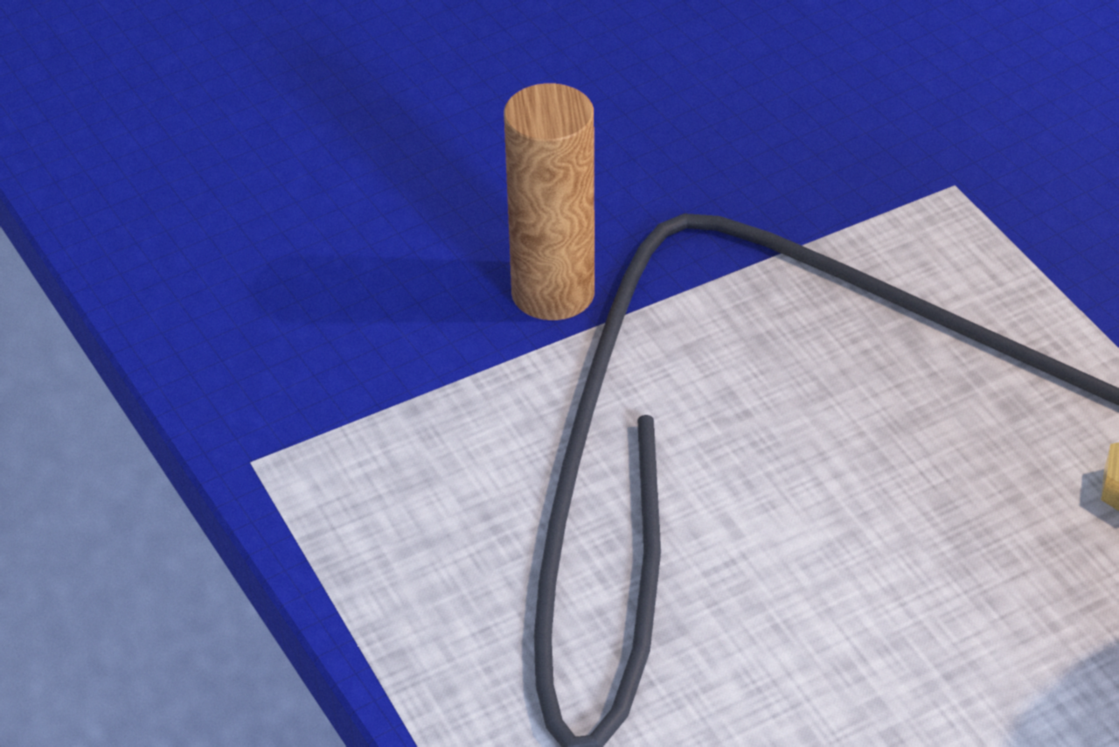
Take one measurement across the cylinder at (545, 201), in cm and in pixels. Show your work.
Physical span ≈ 3.1 cm
Opposite edges: (508, 202), (594, 201)
Span in pixels = √((594 - 508)² + (202 - 201)²) = 86 px
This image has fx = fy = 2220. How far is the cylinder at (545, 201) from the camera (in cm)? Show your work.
Distance from the camera = focal length × physical span / span in pixels = 2220 × 3.1 / 86 = 80.0 cm
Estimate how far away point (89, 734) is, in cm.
171.6
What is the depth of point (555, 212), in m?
0.806
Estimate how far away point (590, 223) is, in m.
0.822
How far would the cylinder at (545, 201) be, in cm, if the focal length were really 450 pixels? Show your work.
Distance from the camera = focal length × physical span / span in pixels = 450 × 3.1 / 86 = 16.2 cm
